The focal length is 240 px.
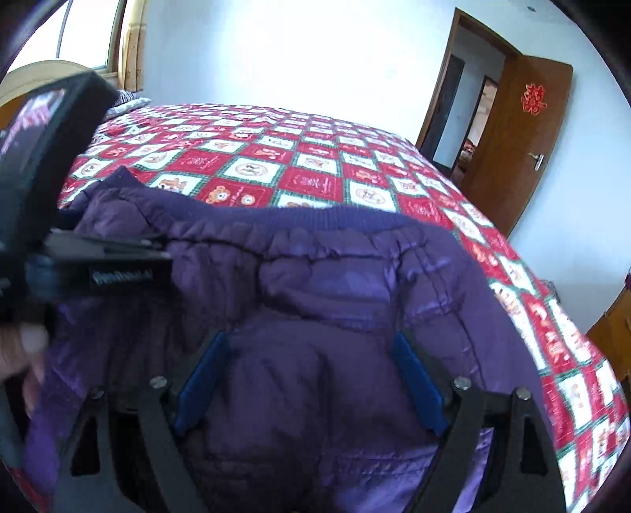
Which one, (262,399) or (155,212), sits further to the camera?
(155,212)

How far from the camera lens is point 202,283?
0.129 metres

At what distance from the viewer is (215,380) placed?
8.5 centimetres

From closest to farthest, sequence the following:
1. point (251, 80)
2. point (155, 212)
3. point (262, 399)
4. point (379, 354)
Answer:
point (262, 399) < point (379, 354) < point (155, 212) < point (251, 80)

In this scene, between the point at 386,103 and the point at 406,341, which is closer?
the point at 406,341

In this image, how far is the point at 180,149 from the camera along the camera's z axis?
375 mm

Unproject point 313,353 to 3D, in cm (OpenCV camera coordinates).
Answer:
(0.2, 3.8, 10.4)

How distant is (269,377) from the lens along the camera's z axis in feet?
0.300

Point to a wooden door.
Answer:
(529, 130)

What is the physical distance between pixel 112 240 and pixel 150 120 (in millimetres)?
864

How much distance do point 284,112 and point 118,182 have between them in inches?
38.74

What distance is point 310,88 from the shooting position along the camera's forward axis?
1.593m

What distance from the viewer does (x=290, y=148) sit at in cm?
47.4

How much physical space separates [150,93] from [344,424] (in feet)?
8.340

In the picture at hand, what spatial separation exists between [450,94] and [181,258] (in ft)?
13.822

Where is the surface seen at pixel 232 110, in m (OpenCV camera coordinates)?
(-0.330, -0.690, 0.846)

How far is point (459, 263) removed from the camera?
145 millimetres

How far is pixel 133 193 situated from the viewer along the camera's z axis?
16.2 cm
